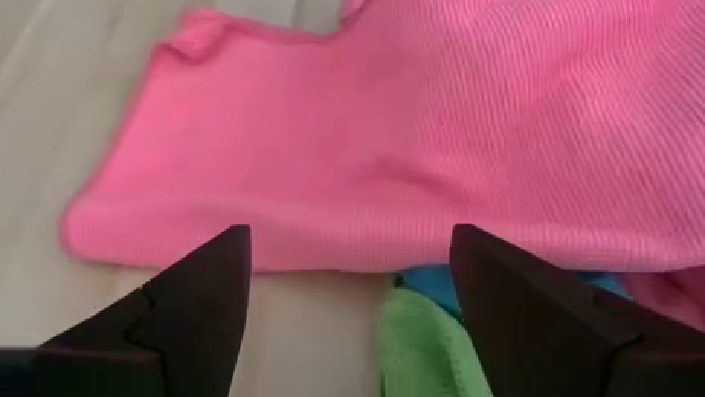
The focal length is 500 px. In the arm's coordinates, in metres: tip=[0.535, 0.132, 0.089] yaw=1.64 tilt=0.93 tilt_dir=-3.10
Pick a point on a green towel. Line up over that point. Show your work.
Green towel: pixel (435, 393)
Where the gripper would land: (330, 341)
Gap right in the picture ≈ 0.030 m
Gap up in the picture ≈ -0.021 m
Picture right, in the arm's axes = (cos(yaw), sin(yaw)) = (cos(1.64), sin(1.64)) = (-0.069, 0.998)
Picture up, in the arm's axes = (-sin(yaw), cos(yaw)) = (-0.998, -0.069)
Move = gap right × picture right + gap up × picture up = 0.030 × (-0.069, 0.998) + (-0.021) × (-0.998, -0.069) = (0.019, 0.031) m
Target = tip + move = (0.535, 0.132) + (0.019, 0.031) = (0.554, 0.163) m
Length of the move = √(0.019² + 0.031²) = 0.036 m
Lined up before the move (within 0.02 m)? 0.036 ≥ 0.02, so no
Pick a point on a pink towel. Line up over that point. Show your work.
Pink towel: pixel (548, 100)
Where the gripper would land: (330, 341)
Gap right in the picture ≈ 0.075 m
Gap up in the picture ≈ 0.070 m
Picture right, in the arm's axes = (cos(yaw), sin(yaw)) = (cos(1.64), sin(1.64)) = (-0.069, 0.998)
Picture up, in the arm's axes = (-sin(yaw), cos(yaw)) = (-0.998, -0.069)
Move = gap right × picture right + gap up × picture up = 0.075 × (-0.069, 0.998) + 0.070 × (-0.998, -0.069) = (-0.075, 0.070) m
Target = tip + move = (0.535, 0.132) + (-0.075, 0.070) = (0.460, 0.202) m
Length of the move = √((-0.075)² + 0.070²) = 0.103 m
Lined up before the move (within 0.02 m)? 0.103 ≥ 0.02, so no
